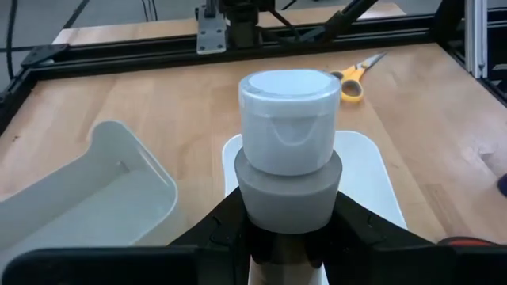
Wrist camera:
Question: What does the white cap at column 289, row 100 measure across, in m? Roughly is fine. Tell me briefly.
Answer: Looks like 0.02 m.

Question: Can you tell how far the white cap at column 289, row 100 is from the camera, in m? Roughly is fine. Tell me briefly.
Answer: 0.05 m.

